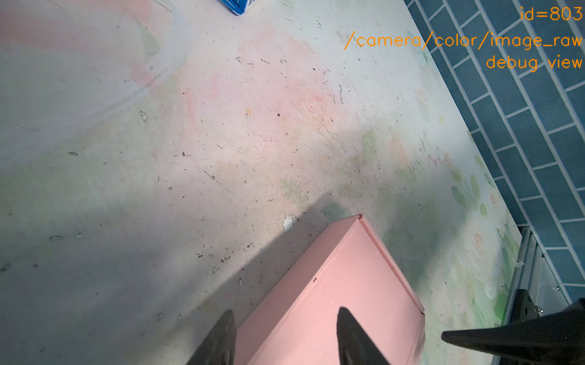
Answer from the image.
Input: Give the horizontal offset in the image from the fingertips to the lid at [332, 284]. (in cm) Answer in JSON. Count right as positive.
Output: {"right_cm": 3.5}
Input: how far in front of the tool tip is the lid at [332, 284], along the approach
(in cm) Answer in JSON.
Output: {"result_cm": 4.1}
